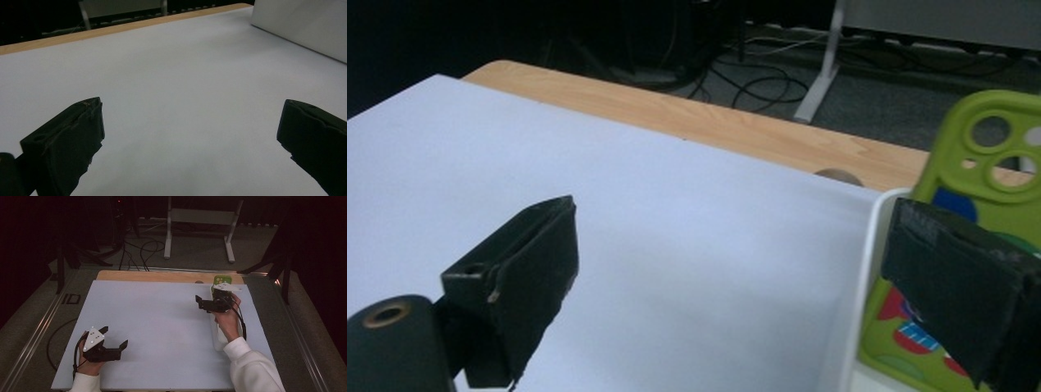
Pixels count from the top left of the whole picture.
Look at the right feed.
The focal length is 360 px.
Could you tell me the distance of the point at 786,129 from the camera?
394 millimetres

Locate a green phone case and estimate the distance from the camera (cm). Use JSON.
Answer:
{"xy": [978, 196], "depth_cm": 14.9}

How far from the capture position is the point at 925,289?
80mm

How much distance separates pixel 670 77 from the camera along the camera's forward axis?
1.682m

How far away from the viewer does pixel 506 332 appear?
63 millimetres

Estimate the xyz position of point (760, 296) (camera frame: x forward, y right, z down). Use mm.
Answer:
(239, 45, 68)

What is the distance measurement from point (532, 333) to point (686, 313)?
0.173 m

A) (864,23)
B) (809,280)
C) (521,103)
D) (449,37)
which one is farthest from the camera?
(864,23)

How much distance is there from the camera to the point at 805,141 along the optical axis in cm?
37.6

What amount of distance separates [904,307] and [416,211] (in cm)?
37.9

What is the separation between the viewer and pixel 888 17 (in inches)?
52.17

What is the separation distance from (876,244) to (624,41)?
1465mm

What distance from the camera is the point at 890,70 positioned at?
1.613 m

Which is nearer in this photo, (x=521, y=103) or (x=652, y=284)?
(x=652, y=284)

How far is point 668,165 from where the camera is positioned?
1.101ft

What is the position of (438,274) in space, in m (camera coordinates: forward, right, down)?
(0.265, -0.192, 0.060)

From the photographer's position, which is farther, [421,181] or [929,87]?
[929,87]
